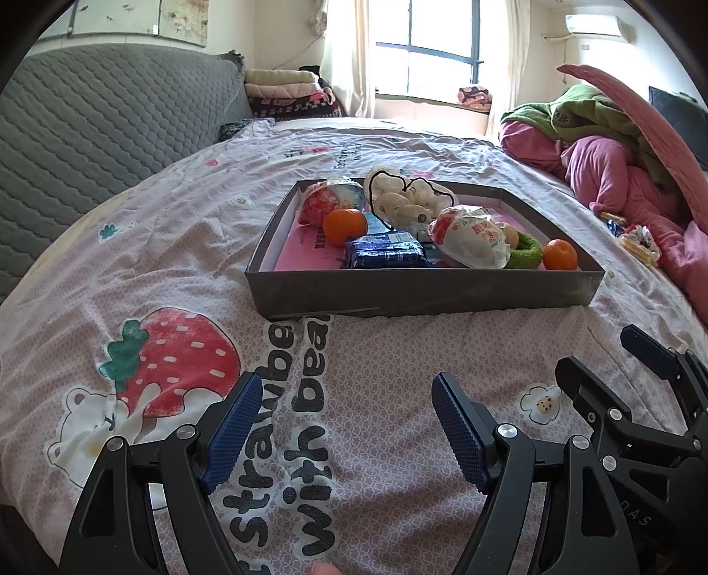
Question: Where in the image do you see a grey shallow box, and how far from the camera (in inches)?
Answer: (421,294), 6.8 inches

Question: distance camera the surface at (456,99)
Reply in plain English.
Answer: Estimated at 84.7 inches.

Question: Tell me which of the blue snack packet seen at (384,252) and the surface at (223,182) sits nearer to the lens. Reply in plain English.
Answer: It looks like the blue snack packet seen at (384,252) is nearer.

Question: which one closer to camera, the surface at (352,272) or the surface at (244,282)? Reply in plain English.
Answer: Should be the surface at (352,272).

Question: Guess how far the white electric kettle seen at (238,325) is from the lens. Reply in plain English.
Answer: I can't answer that: there isn't a white electric kettle in the photo.

